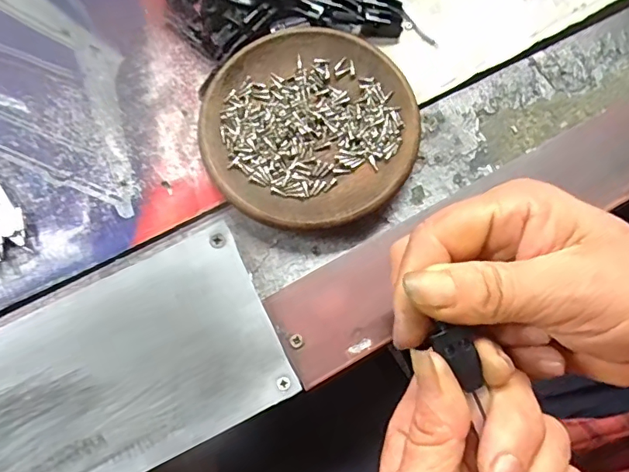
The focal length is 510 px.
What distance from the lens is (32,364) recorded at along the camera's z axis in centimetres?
25.1

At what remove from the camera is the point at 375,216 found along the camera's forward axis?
10.97 inches

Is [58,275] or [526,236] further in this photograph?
[58,275]

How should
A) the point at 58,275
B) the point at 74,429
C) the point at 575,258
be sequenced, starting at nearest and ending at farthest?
the point at 575,258
the point at 74,429
the point at 58,275

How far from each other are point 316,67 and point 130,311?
6.54 inches

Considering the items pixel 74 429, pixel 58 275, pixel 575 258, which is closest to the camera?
pixel 575 258

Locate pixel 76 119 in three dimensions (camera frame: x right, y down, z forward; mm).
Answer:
(-135, -66, 291)

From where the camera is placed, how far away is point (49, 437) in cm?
24.0

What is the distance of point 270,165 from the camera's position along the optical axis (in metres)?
0.275

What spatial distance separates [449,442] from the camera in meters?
0.177

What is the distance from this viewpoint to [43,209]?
277 mm

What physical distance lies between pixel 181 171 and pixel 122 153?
3.5 centimetres

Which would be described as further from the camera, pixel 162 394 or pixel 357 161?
pixel 357 161

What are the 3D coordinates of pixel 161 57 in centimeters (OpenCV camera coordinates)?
(-8.9, -10.4, 30.0)

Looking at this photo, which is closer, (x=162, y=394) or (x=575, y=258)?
(x=575, y=258)

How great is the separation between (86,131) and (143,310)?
0.361ft

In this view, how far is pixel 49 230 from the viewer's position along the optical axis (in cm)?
27.4

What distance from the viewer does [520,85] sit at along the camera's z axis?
297 mm

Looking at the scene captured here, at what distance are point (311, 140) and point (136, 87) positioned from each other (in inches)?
4.18

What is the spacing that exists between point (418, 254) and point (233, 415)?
12.1 centimetres

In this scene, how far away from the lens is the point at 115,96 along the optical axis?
29.1cm

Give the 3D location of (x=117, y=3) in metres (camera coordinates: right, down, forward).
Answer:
(-0.117, -0.138, 0.304)

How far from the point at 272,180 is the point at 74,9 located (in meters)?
0.163
